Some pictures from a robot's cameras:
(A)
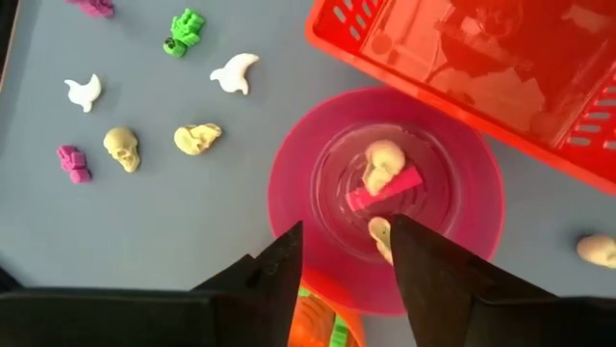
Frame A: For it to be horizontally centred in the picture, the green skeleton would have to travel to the right.
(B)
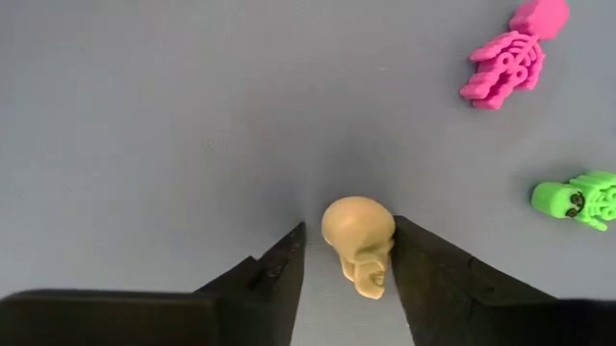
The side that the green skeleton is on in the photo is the right.
